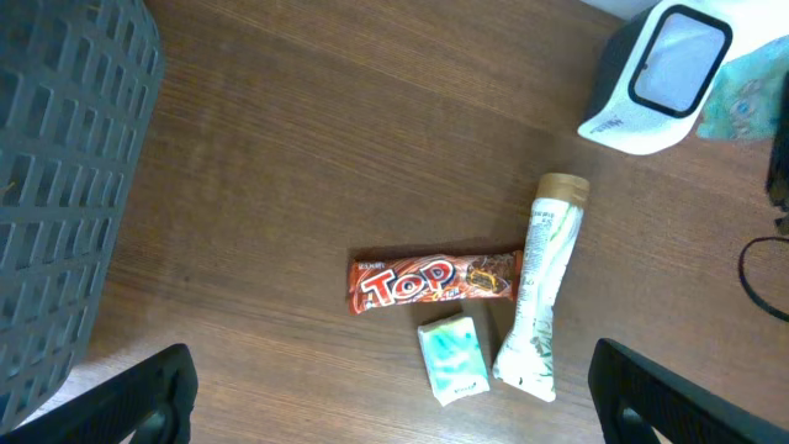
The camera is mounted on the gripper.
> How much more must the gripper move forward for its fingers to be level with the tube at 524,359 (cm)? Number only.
21.3
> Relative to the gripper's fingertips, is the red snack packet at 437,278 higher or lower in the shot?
higher
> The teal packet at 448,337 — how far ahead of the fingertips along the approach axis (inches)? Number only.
9.0
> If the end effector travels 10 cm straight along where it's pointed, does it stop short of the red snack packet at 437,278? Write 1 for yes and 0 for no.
1
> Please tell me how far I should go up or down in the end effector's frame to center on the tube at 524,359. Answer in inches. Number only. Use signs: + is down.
+8.3
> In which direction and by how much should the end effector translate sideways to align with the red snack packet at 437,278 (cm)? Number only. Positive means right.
+4.0
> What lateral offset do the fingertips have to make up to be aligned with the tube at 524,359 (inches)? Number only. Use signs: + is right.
+4.8
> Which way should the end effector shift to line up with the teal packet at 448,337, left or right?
right
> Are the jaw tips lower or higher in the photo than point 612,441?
higher
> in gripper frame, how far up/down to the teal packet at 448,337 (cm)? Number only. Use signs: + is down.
+19.8
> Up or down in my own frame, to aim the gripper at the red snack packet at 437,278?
down
